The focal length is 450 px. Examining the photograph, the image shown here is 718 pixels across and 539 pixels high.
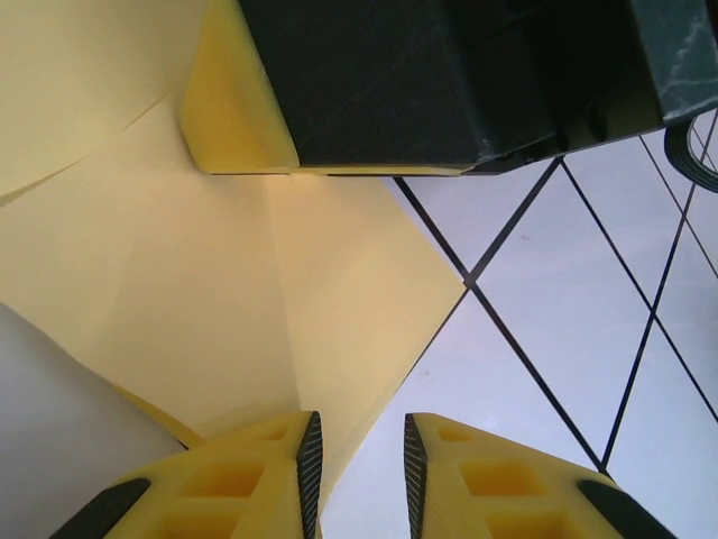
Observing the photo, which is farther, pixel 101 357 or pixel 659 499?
pixel 659 499

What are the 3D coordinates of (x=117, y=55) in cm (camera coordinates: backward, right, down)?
(-10.7, -5.9, -5.3)

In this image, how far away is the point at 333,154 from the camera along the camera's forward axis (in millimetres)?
81

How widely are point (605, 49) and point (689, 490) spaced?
0.242 m

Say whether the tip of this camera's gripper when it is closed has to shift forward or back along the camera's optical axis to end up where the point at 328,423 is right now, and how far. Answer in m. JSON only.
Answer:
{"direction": "forward", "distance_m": 0.024}

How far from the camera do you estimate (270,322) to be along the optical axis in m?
0.115

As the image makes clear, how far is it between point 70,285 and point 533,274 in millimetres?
161

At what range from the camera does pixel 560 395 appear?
17.6 cm

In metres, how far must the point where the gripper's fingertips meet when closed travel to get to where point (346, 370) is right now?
0.031

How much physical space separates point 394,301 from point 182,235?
6.5cm

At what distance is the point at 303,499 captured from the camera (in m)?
0.073

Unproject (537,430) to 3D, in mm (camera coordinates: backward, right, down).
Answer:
(-163, 67, 59)

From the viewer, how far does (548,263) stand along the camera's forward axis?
0.626ft

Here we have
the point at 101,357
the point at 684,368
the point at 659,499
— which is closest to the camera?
the point at 101,357

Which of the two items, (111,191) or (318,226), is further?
(318,226)

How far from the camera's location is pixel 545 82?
79 millimetres

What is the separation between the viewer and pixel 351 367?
125 mm

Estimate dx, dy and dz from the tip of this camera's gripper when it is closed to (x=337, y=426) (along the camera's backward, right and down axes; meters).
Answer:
(-0.025, -0.007, 0.007)

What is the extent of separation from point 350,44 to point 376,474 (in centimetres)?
10.6

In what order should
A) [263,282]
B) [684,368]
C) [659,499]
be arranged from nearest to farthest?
[263,282] → [659,499] → [684,368]

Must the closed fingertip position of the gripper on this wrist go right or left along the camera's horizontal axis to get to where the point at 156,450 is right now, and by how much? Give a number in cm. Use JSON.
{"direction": "left", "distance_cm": 4.4}

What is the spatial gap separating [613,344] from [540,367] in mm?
60

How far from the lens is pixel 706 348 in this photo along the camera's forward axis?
266 mm

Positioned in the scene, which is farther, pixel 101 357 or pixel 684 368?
pixel 684 368

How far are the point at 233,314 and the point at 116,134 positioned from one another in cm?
5.1

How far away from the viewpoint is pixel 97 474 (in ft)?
0.287

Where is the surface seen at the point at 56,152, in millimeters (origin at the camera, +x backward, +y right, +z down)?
(-96, -65, -26)
